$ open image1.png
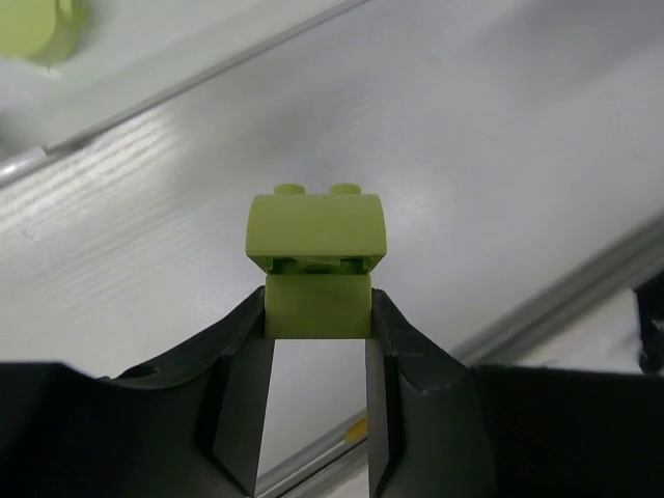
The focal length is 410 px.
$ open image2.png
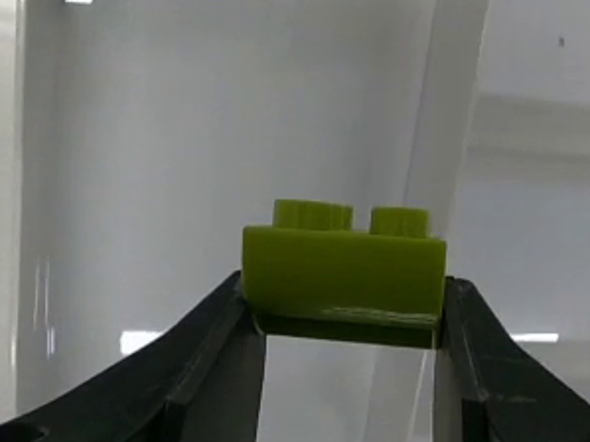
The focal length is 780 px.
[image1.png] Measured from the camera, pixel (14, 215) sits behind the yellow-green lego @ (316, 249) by 9.9 cm.
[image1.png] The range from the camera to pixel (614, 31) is 27.3 cm.
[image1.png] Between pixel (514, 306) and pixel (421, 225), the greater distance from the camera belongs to pixel (514, 306).
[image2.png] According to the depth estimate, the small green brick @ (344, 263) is 12.1 cm from the camera.
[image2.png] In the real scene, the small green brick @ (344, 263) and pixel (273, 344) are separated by 13.1 cm, point to point.
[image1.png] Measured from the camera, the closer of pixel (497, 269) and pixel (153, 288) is pixel (153, 288).
